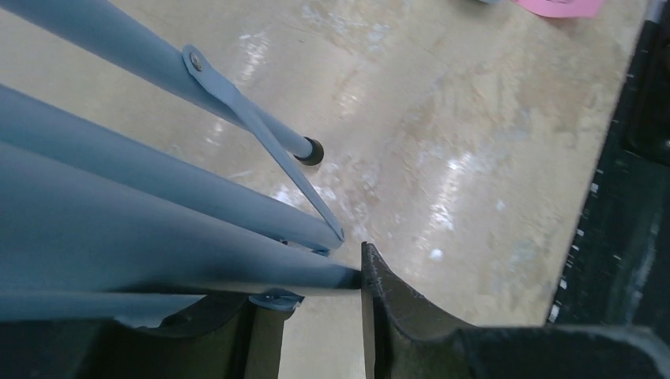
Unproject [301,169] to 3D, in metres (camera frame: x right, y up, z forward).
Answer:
(-0.031, 0.018, 0.270)

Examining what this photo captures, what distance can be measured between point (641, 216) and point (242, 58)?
0.368 metres

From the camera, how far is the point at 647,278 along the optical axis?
288 millimetres

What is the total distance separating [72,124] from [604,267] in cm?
36.8

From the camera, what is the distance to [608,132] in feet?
1.001

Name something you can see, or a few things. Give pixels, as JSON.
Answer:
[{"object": "music stand", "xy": [158, 238]}, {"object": "tripod leg", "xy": [158, 272]}]

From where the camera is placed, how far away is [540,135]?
0.298 m

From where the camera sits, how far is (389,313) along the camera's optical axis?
79 mm

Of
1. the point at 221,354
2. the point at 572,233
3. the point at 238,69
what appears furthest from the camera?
the point at 572,233

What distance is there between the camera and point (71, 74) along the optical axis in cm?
25.7

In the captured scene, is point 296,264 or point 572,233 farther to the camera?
point 572,233

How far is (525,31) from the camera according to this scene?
0.306 meters

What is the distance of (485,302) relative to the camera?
277mm

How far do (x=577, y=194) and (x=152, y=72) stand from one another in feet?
1.084

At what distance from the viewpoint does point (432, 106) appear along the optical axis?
0.289 m

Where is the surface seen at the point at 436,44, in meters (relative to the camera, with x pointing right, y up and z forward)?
(0.084, 0.129, 0.295)

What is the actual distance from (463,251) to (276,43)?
0.754ft

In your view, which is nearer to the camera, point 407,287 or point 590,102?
point 407,287
